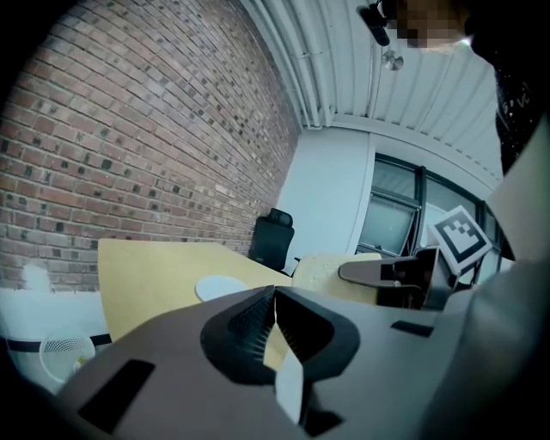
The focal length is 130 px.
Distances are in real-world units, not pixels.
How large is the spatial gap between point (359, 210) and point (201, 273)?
5.717ft

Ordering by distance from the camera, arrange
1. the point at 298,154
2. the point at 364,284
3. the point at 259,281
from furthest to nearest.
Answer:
the point at 298,154
the point at 259,281
the point at 364,284

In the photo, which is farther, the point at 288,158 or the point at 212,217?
the point at 288,158

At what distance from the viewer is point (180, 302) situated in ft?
0.745

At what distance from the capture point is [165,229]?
63.6 cm

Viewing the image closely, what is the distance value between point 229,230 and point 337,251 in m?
1.289

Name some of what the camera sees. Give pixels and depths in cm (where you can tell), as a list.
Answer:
- plate (221, 286): 34.7 cm
- table (147, 279)

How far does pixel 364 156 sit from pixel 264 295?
219.6cm

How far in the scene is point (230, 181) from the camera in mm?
1012

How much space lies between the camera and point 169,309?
192 millimetres

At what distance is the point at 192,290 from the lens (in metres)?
0.288

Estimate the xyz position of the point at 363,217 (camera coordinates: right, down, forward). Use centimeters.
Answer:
(110.5, -3.4, 144.5)

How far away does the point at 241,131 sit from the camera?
36.59 inches

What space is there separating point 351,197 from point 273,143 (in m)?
1.186

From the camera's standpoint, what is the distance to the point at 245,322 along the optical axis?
0.065 meters

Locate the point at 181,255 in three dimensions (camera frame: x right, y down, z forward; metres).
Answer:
(-0.381, 0.144, 0.453)

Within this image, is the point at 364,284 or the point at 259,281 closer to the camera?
the point at 364,284

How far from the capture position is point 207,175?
0.803 metres
